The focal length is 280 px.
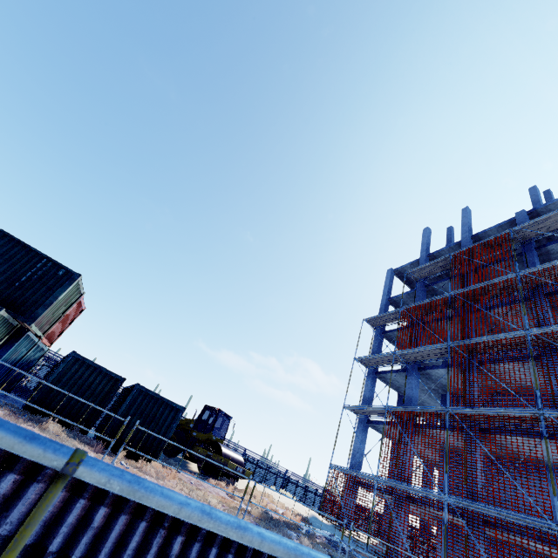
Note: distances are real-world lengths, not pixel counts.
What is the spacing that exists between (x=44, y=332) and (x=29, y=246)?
3911 millimetres

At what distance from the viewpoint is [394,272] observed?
30.5m

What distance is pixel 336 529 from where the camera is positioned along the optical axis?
1602 cm

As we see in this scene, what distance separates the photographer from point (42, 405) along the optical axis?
10.5 metres

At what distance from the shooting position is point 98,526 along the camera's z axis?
6262 millimetres

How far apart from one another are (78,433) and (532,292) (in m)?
23.6

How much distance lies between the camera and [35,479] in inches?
235

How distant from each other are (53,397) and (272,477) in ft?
55.9

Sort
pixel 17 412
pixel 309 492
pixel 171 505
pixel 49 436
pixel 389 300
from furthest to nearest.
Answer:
1. pixel 389 300
2. pixel 309 492
3. pixel 17 412
4. pixel 49 436
5. pixel 171 505

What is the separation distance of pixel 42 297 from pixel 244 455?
674 inches

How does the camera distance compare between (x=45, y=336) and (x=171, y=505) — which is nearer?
(x=171, y=505)

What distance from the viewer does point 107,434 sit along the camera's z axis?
11.0 m

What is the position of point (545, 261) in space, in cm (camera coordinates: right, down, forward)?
(1829, -117, 1916)

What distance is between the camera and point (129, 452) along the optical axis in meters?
11.1

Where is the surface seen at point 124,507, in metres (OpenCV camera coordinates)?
(-3.63, 5.37, 6.55)

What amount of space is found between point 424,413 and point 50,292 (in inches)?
768

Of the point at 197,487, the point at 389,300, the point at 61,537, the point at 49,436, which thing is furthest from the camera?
the point at 389,300

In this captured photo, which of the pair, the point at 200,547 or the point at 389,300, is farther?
the point at 389,300

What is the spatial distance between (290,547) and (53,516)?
8542 mm

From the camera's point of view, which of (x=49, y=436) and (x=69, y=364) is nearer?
(x=49, y=436)

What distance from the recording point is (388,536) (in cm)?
1373

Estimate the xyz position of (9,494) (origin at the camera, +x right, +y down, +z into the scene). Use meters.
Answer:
(-5.58, 4.47, 5.77)

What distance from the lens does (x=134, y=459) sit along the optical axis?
36.7 ft
